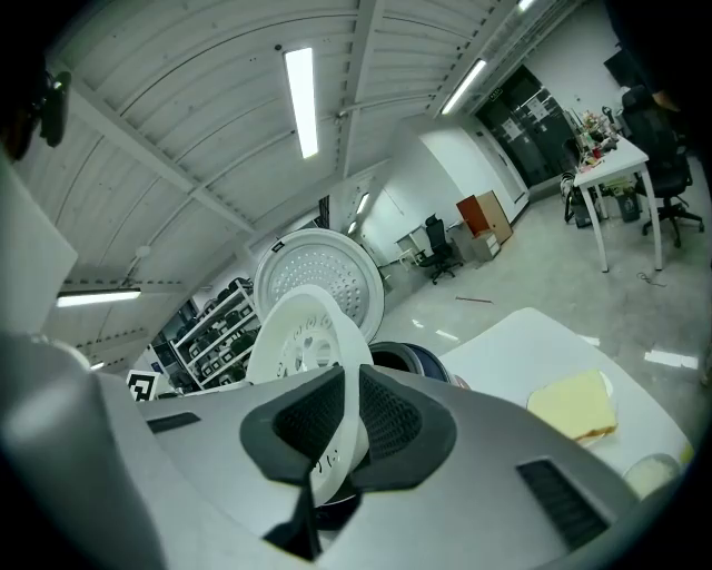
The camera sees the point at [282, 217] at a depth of 2.86 m.
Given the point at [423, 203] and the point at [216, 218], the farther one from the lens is the point at [423, 203].
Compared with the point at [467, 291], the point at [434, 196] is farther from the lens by 0.91 m.
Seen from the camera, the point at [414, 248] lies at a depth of 3.72 m.
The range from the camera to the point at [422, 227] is 3.36 m.
